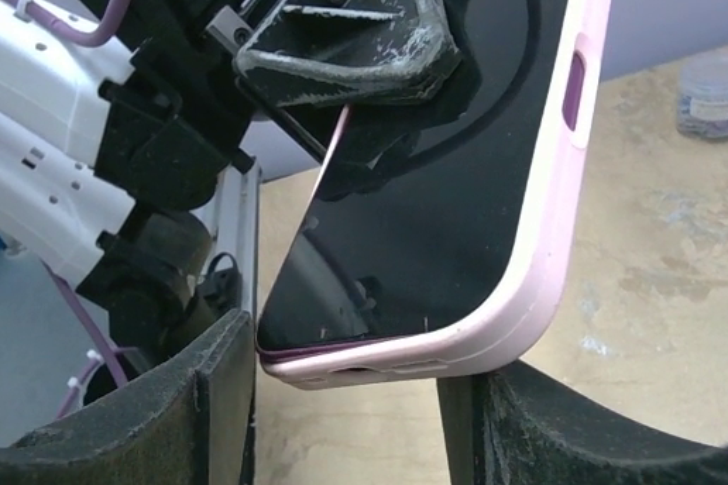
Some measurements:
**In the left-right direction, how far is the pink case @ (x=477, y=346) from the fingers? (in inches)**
right 0.8 inches

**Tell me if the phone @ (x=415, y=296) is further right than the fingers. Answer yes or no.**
yes

